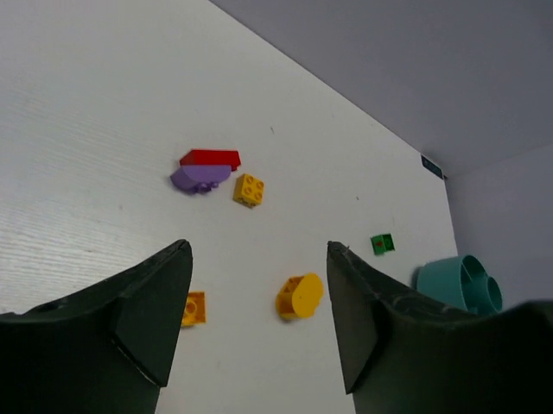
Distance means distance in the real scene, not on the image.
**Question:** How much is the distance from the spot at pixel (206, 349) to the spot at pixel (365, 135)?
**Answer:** Best guess: 519 mm.

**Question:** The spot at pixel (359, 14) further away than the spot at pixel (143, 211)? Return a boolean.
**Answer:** true

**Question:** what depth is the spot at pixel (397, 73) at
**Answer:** I'd estimate 621 mm.

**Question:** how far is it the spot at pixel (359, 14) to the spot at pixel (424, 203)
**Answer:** About 447 mm apart.

